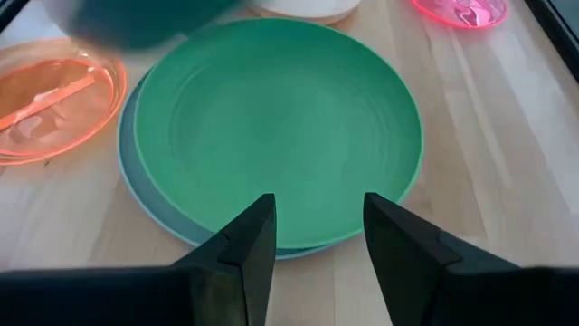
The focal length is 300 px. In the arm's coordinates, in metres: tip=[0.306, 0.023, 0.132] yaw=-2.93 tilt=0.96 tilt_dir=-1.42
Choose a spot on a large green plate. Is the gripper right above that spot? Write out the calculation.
Large green plate: pixel (276, 128)
Spot straight below the gripper: (286, 288)
Gap right in the image: about -0.013 m
Gap up in the image: about 0.143 m
Image right, in the arm's axes = (cos(yaw), sin(yaw)) = (cos(-2.93), sin(-2.93)) = (-0.978, -0.210)
Image up, in the arm's axes = (-sin(yaw), cos(yaw)) = (0.210, -0.978)
Move = gap right * image right + gap up * image up = -0.013 * (-0.978, -0.210) + 0.143 * (0.210, -0.978) = (0.043, -0.137) m
Goal = tip + move = (0.306, 0.023) + (0.043, -0.137) = (0.349, -0.114) m
Length of the move = sqrt(0.043^2 + (-0.137)^2) = 0.144 m
Lined up (within 0.02 m)? 0.144 >= 0.02, so no
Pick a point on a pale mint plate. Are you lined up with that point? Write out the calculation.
Pale mint plate: pixel (149, 194)
Spot straight below the gripper: (286, 288)
Gap right in the image: about -0.109 m
Gap up in the image: about 0.061 m
Image right, in the arm's axes = (cos(yaw), sin(yaw)) = (cos(-2.93), sin(-2.93)) = (-0.978, -0.210)
Image up, in the arm's axes = (-sin(yaw), cos(yaw)) = (0.210, -0.978)
Move = gap right * image right + gap up * image up = -0.109 * (-0.978, -0.210) + 0.061 * (0.210, -0.978) = (0.119, -0.037) m
Goal = tip + move = (0.306, 0.023) + (0.119, -0.037) = (0.425, -0.014) m
Length of the move = sqrt(0.119^2 + (-0.037)^2) = 0.125 m
Lined up (within 0.02 m)? 0.125 >= 0.02, so no
